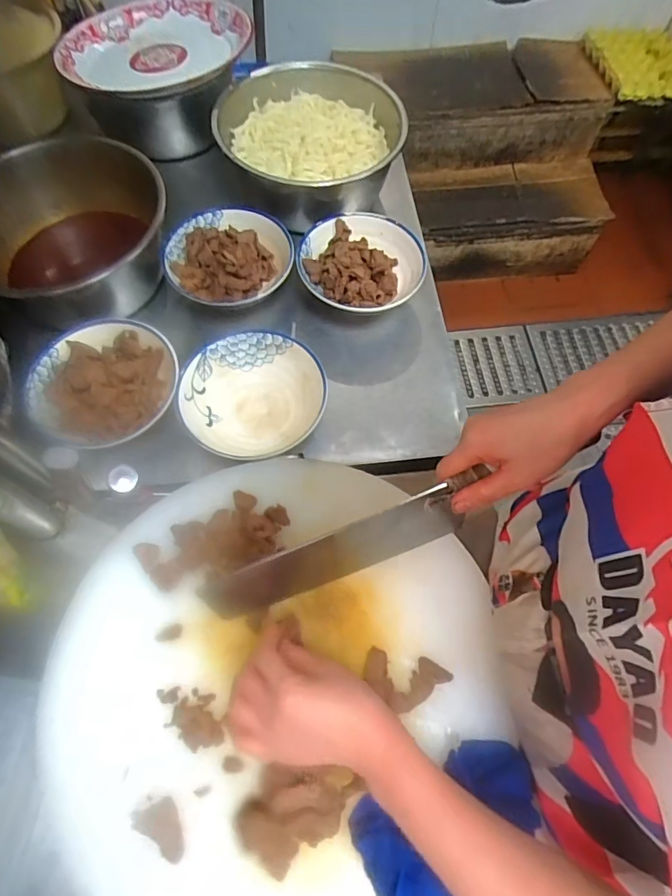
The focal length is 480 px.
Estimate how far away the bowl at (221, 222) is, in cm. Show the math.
Edge pixels: (163, 259), (293, 259)
Physical span ≈ 17.6 cm
Span in pixels = 293 - 163 = 130 px
Distance = focal length * physical span / span in pixels = 480 * 17.6 / 130 = 65.0 cm
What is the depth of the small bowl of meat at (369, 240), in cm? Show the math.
Edge pixels: (296, 263), (427, 263)
Physical span ≈ 17.7 cm
Span in pixels = 427 - 296 = 131 px
Distance = focal length * physical span / span in pixels = 480 * 17.7 / 131 = 64.9 cm
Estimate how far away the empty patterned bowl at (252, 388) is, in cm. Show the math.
Edge pixels: (177, 395), (327, 395)
Physical span ≈ 17.9 cm
Span in pixels = 327 - 177 = 150 px
Distance = focal length * physical span / span in pixels = 480 * 17.9 / 150 = 57.3 cm
